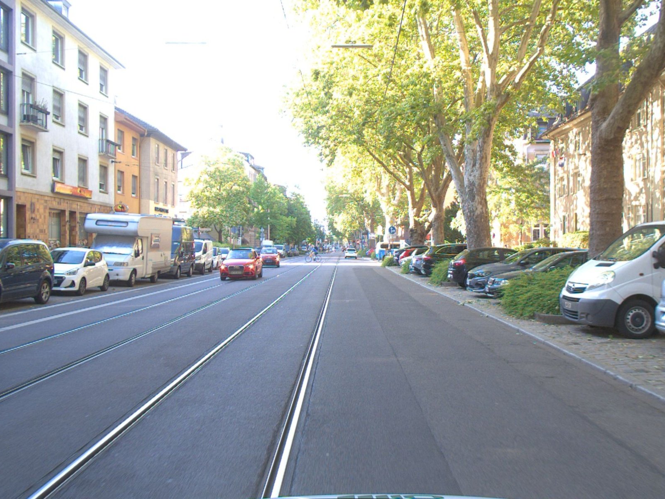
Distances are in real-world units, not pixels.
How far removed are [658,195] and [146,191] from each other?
36.4 m

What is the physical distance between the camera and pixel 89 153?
42.5 meters

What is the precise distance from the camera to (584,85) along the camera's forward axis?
13.7 metres

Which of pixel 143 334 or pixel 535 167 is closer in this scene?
pixel 143 334

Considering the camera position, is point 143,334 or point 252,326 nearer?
point 143,334

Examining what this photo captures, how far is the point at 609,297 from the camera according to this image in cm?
1075

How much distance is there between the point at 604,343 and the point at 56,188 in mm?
33067

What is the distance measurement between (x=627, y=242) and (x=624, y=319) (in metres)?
1.55

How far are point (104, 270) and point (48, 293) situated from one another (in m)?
5.21

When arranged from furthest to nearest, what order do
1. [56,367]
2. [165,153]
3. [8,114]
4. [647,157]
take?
[165,153] → [647,157] → [8,114] → [56,367]

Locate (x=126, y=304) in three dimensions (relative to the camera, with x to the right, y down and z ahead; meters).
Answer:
(-5.69, 1.44, 18.74)

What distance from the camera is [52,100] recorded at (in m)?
37.0

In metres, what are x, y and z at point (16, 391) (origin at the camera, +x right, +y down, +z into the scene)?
(-3.42, 1.47, 7.39)

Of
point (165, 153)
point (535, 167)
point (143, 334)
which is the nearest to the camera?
point (143, 334)

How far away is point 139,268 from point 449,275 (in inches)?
508

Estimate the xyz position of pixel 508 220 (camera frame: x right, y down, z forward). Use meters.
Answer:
(18.69, -2.97, 70.75)

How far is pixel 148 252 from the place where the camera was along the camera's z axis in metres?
29.2

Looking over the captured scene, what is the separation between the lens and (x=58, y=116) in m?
38.2

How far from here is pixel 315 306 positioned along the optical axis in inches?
688

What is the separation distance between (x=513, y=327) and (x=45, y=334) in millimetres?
8907

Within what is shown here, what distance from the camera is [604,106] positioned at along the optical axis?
48.7ft

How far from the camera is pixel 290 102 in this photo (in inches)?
1733
